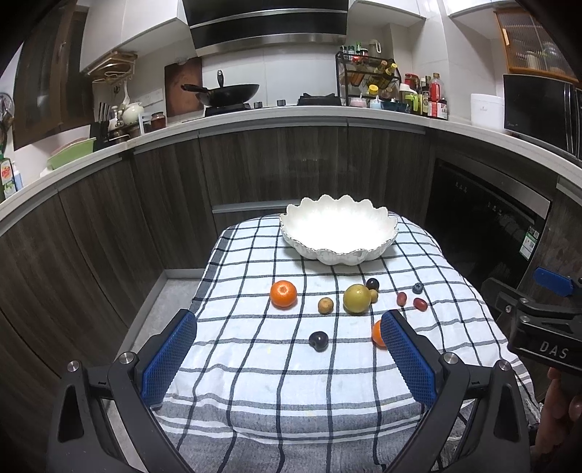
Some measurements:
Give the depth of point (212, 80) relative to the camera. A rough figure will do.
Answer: 1034 mm.
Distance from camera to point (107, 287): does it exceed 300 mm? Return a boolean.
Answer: True
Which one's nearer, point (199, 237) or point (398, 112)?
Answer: Point (398, 112).
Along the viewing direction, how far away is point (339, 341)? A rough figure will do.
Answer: 307 mm.
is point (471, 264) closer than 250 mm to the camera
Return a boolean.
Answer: False
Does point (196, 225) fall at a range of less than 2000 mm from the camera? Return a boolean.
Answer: True
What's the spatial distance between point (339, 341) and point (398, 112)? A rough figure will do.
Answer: 827 mm.
